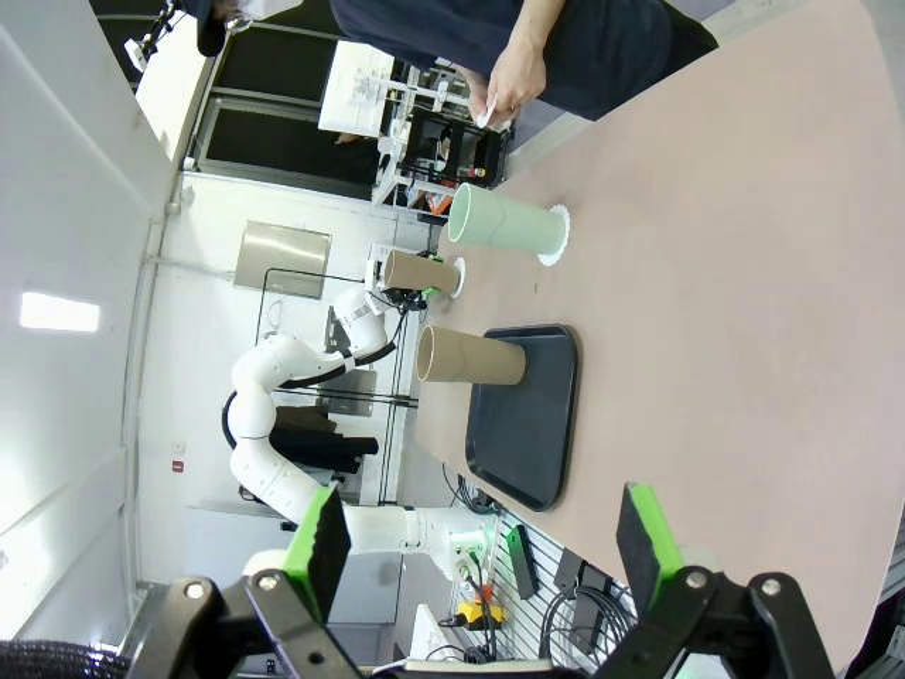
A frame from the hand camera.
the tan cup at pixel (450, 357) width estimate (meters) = 0.071
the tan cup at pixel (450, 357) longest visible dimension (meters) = 0.170
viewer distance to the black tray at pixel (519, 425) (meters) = 0.789
